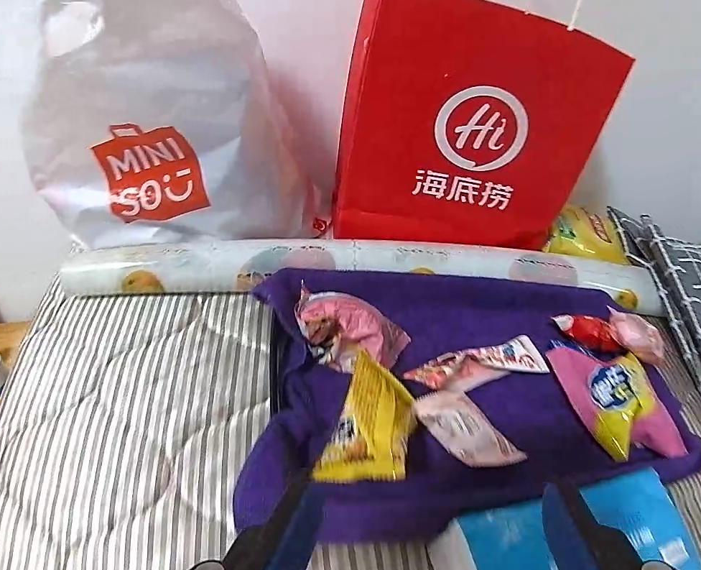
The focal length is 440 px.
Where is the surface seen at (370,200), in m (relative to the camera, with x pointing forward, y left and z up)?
(0.418, -0.017, 0.081)

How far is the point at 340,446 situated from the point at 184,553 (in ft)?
0.39

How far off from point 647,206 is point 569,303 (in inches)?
12.95

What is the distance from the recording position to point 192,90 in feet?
0.94

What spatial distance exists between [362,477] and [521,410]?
0.15m

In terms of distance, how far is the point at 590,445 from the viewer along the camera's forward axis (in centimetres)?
29.2

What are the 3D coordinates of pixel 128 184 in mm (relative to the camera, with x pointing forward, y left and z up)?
(338, 191, 93)

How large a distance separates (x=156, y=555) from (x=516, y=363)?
30.1 centimetres

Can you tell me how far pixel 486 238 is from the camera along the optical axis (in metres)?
0.44

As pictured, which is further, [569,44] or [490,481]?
[569,44]

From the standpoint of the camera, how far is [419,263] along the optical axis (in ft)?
1.27

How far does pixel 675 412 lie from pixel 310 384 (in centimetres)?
30.7

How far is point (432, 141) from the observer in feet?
1.24

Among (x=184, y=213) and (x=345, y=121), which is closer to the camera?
(x=184, y=213)

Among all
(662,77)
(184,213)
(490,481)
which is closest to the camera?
(490,481)

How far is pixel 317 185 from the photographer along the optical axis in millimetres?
508

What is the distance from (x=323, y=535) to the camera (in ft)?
0.72

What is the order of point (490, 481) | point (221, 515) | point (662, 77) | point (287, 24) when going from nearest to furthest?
point (221, 515)
point (490, 481)
point (287, 24)
point (662, 77)

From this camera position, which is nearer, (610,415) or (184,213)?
(610,415)

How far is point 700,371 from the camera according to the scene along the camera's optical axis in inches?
14.02

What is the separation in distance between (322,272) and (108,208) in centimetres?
20.3

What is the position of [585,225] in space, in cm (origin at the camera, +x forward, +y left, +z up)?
(49.6, -28.8, 8.6)

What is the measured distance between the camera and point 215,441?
0.28 meters
